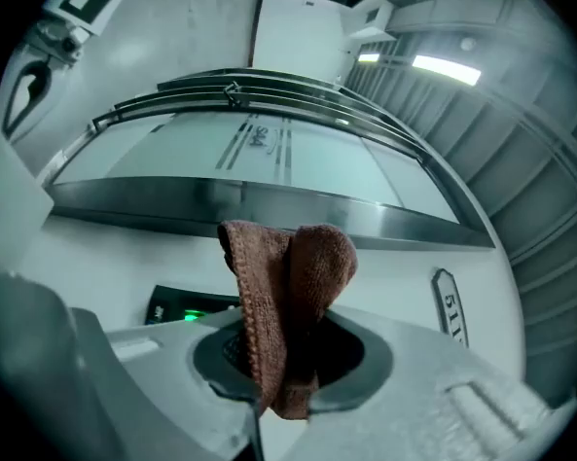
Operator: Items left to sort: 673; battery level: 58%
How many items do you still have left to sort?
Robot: 673 items
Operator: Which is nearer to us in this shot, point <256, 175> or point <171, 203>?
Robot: Point <171, 203>.
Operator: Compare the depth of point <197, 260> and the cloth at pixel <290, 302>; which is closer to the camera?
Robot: The cloth at pixel <290, 302>.
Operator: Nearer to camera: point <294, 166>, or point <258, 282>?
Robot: Point <258, 282>.
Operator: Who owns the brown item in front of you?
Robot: I can't tell from the photo who owns it.
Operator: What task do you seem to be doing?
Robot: Picking up or moving a brown cloth
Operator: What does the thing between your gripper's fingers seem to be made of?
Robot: Fuzzy fabric, like terry cloth
